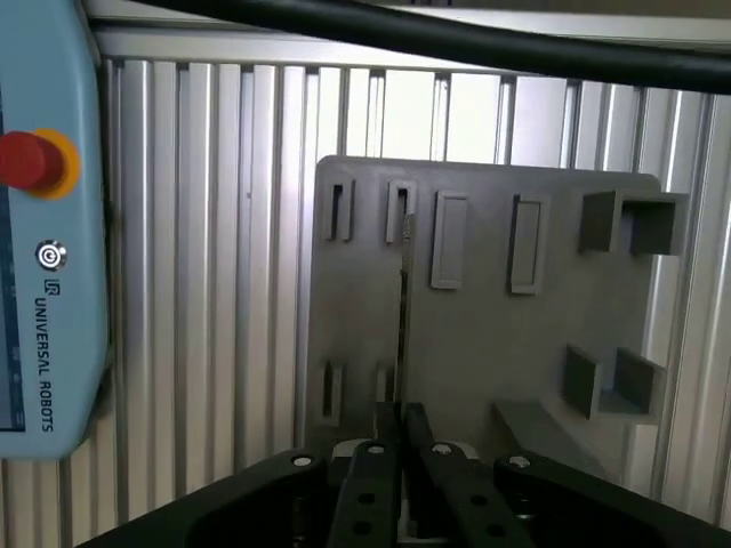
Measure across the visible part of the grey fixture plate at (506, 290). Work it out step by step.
Real span ≈ 20.7 cm
Edges: (309, 299), (644, 316)
Apparent span = √((644 − 309)² + (316 − 299)²) = 335 px
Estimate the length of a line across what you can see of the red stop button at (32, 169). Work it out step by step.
Real span ≈ 2.8 cm
Edges: (32, 134), (32, 190)
Apparent span = 190 − 134 = 56 px
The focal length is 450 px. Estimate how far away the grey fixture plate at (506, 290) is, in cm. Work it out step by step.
Depth = focal length × real span / apparent span = 450 × 20.7 / 335 = 27.8 cm
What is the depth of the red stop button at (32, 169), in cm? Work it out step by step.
Depth = focal length × real span / apparent span = 450 × 2.8 / 56 = 22.5 cm
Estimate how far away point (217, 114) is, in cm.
27.7
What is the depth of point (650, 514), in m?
0.08
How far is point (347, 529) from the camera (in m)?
0.07
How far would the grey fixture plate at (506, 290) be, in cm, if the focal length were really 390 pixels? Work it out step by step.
Depth = focal length × real span / apparent span = 390 × 20.7 / 335 = 24.1 cm
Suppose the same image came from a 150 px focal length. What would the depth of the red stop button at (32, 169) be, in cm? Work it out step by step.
Depth = focal length × real span / apparent span = 150 × 2.8 / 56 = 7.5 cm
